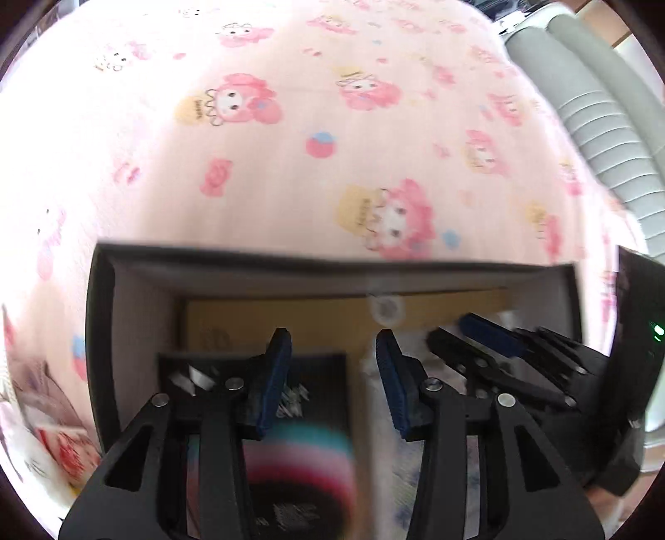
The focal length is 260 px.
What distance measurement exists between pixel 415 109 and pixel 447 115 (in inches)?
2.59

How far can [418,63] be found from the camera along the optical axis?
1.083 feet

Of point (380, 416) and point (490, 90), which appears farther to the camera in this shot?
point (490, 90)

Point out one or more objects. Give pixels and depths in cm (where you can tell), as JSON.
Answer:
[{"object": "cartoon-print cloth", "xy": [382, 457]}, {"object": "flat yellow packet", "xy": [324, 320], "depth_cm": 18.4}]

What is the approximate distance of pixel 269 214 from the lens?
0.195 m

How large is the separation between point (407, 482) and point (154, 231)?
0.277 metres

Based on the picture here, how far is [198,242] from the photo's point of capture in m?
0.171

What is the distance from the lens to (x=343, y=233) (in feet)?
0.692

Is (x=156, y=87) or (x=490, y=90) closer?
(x=156, y=87)

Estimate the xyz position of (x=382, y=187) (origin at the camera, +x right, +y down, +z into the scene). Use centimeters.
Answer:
(4.9, -8.2, 23.5)

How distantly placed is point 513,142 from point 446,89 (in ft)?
0.483

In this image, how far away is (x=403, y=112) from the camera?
10.74 inches

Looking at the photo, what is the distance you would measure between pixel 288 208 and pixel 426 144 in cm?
19.4

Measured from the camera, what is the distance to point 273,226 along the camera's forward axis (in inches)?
7.61

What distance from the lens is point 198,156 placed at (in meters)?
0.182

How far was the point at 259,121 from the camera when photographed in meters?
0.209

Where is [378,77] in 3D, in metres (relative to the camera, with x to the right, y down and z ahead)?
(0.067, -0.277, 0.282)

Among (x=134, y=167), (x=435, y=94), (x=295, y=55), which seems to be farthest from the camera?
(x=435, y=94)
